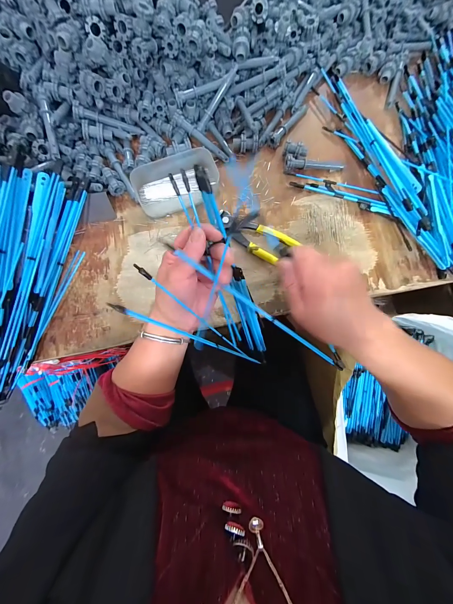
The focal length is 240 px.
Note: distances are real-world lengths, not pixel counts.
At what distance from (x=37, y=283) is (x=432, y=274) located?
0.56 meters

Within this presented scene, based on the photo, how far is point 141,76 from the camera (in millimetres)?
356

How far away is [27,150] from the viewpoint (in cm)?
33.5

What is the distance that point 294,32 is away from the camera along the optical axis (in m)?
0.36

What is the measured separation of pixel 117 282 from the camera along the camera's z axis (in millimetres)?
353

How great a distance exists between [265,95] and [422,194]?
0.28 metres

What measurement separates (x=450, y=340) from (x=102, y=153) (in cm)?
82.2

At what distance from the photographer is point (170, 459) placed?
0.25 metres

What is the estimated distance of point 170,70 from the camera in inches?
13.61

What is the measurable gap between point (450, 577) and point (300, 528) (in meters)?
0.08

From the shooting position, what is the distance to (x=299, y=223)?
1.232ft

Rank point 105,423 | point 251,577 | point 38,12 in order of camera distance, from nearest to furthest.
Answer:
point 251,577
point 105,423
point 38,12

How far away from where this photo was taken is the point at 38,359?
13.22 inches

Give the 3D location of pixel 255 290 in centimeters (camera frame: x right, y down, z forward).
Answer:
(4.3, -1.7, 36.5)

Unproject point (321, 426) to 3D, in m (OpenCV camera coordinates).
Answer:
(0.197, 0.258, 0.507)

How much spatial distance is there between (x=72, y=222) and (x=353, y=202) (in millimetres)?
411

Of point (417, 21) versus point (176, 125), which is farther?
point (417, 21)

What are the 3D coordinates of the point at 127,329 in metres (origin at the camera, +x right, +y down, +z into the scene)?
(-0.142, 0.040, 0.349)

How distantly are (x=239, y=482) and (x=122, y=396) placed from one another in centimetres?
15.1

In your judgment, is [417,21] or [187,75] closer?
[187,75]

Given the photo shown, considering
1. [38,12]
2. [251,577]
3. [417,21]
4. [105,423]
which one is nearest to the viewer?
[251,577]

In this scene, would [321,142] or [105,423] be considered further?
[321,142]

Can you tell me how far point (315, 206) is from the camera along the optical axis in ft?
1.25
